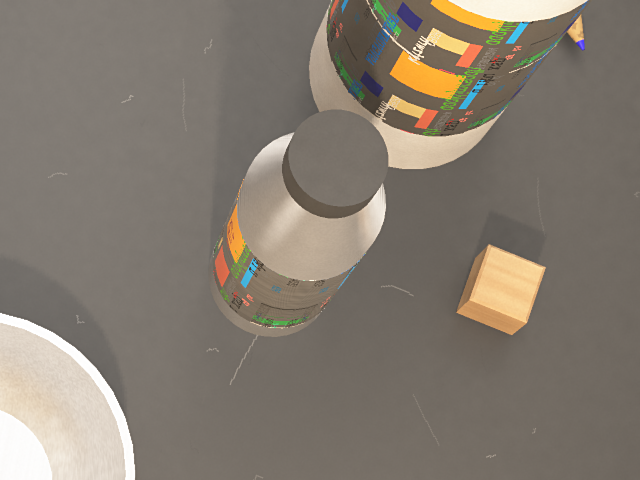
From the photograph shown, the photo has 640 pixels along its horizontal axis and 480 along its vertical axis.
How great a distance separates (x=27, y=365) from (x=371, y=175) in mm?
161

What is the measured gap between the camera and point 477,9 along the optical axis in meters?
0.55

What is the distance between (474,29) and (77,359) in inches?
6.93

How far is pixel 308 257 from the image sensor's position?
22.51 inches

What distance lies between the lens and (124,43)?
693mm

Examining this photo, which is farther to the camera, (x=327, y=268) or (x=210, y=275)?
(x=210, y=275)

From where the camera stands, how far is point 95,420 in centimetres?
62.9

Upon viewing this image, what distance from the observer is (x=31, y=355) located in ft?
2.07

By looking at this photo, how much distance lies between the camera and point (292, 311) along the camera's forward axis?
0.63m

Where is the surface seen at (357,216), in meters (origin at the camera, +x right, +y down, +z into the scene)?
(0.011, -0.007, 0.560)

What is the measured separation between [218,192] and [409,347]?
0.09 meters

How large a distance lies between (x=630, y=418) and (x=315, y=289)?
0.500 ft

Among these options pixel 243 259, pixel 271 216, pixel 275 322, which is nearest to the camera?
pixel 271 216

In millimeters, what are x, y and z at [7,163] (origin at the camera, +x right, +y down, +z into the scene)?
(-114, -28, 673)

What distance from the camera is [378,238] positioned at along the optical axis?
68.9 centimetres

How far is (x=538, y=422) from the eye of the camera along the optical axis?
681 mm

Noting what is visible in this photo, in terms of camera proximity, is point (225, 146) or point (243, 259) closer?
point (243, 259)

